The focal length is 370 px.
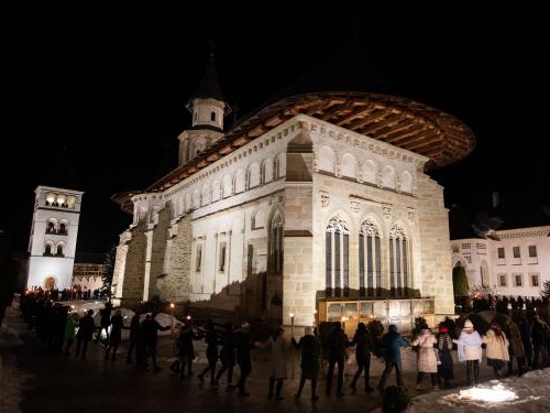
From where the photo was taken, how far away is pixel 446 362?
307 inches

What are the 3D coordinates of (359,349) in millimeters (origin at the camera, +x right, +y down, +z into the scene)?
(1785, 3026, 7675)

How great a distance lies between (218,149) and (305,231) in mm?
7761

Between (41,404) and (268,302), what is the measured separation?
8.92 m

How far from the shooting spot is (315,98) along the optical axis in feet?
45.7

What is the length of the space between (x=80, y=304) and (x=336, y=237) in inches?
1025

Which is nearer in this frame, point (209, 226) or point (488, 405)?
point (488, 405)

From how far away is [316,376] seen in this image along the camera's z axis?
22.8 feet

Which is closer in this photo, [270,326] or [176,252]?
[270,326]

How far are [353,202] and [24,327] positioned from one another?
58.3 ft

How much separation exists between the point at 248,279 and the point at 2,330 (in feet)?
37.0

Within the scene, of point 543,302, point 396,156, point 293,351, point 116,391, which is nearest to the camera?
point 116,391

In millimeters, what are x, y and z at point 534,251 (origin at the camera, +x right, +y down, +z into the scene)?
(25469, 4416, 34987)

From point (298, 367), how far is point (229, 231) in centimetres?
1058

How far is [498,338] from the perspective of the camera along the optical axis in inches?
326

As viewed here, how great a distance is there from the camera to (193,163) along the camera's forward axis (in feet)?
74.6

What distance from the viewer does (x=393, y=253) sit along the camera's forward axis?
17.7m

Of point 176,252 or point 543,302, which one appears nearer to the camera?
point 543,302

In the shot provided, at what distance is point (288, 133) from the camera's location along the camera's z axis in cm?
1614

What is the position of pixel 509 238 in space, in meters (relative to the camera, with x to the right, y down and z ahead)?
(24.10, 3.26, 36.69)

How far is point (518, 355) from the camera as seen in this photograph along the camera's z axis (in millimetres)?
9027

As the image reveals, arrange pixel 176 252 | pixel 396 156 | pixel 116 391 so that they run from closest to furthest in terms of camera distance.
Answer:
1. pixel 116 391
2. pixel 396 156
3. pixel 176 252

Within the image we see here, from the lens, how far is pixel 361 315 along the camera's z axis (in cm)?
1365
